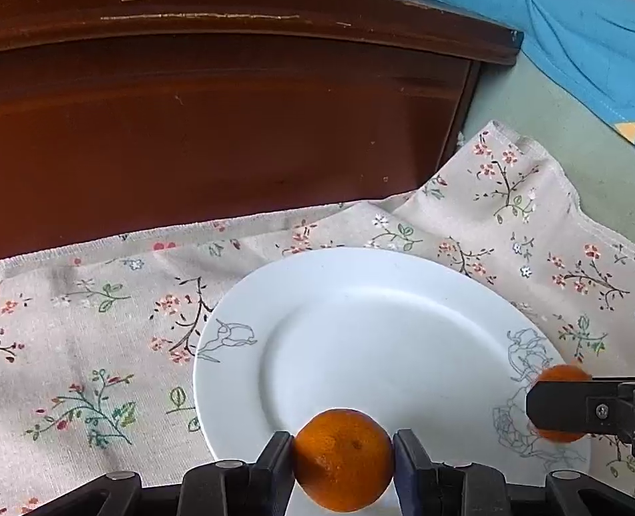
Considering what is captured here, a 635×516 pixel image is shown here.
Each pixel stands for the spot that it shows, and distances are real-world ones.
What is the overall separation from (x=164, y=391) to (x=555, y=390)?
16.8cm

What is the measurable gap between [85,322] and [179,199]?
0.10 meters

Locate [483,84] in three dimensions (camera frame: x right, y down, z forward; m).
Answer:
(0.129, -0.142, 0.366)

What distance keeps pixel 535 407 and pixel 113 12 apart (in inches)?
9.64

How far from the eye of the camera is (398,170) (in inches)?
14.52

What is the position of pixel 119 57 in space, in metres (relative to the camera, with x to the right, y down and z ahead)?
(-0.097, -0.101, 0.219)

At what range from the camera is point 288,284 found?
27.6 cm

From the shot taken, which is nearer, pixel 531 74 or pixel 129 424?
pixel 129 424

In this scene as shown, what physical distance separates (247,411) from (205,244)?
127 mm

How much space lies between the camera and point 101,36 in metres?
0.20

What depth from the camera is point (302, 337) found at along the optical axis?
0.25 metres

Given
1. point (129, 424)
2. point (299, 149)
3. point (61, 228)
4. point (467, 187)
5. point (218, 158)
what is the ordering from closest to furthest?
point (129, 424), point (61, 228), point (218, 158), point (299, 149), point (467, 187)

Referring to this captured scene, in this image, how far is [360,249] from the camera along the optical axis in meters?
0.31

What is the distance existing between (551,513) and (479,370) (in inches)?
7.32

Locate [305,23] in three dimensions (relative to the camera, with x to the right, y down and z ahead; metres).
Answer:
(-0.008, -0.125, 0.244)

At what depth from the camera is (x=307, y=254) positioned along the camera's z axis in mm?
295

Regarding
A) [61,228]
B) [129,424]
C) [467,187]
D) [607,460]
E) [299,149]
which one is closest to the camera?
[129,424]

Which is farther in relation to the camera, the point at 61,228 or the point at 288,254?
the point at 288,254

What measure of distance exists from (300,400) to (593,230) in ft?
0.65

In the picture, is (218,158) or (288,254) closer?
(218,158)

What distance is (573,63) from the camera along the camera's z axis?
291 millimetres

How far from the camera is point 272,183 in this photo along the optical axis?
1.058 feet

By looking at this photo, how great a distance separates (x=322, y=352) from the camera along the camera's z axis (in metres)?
0.25
